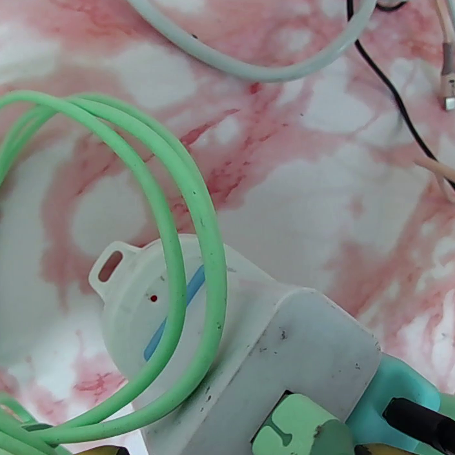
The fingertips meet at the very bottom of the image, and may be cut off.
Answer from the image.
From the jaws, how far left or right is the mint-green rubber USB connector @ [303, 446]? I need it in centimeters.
right by 1.5 centimeters
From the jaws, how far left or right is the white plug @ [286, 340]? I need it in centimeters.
right by 1.4 centimeters
